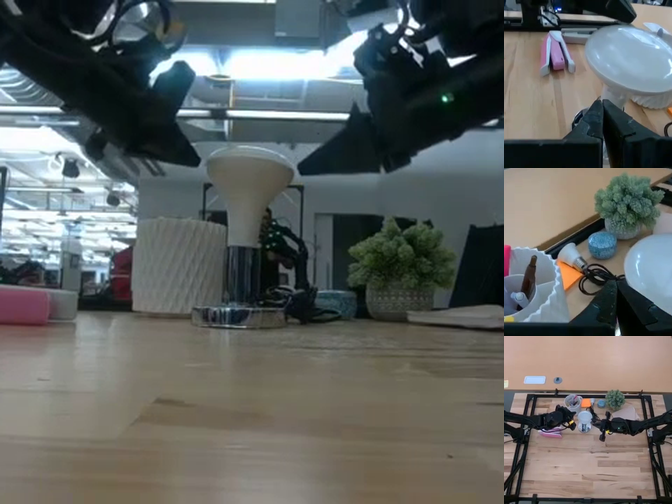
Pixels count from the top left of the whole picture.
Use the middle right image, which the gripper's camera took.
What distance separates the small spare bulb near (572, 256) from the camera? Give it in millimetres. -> About 350 mm from the camera.
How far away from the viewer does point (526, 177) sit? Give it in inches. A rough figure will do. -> About 34 in from the camera.
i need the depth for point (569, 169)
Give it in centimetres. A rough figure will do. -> About 93 cm from the camera.
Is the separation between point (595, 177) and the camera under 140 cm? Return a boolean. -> True
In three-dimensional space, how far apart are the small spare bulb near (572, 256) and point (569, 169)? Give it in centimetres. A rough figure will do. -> It's about 73 cm.
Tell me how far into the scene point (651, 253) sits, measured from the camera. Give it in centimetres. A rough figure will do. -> Somewhere near 15 cm.
